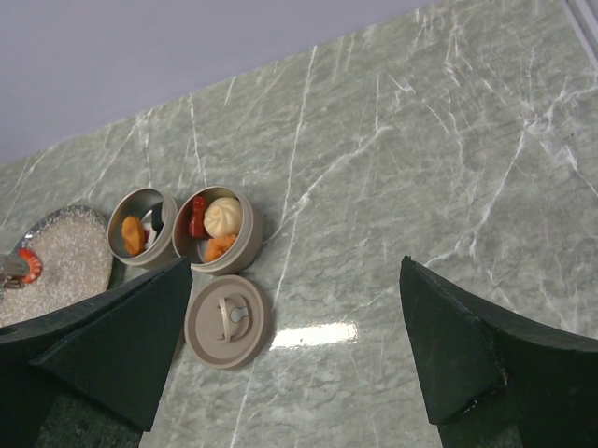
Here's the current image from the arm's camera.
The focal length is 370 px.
**open gripper how much for the round tan lid, in cm? Digits only.**
11.6

**Which of the round tan lid and the speckled plate is at the front, depth-wise?**
round tan lid

